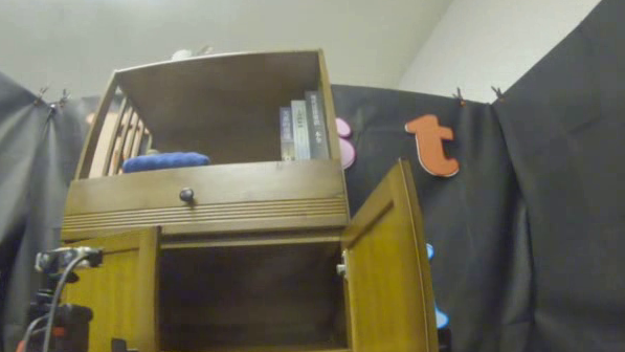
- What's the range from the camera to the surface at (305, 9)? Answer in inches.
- 80.0 in
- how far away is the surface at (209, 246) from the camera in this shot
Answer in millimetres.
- 537 mm
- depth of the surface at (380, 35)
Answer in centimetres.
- 227.6 cm
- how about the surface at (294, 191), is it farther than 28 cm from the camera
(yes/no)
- yes
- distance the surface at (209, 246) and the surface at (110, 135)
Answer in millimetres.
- 588 mm
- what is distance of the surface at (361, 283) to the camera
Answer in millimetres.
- 453 mm
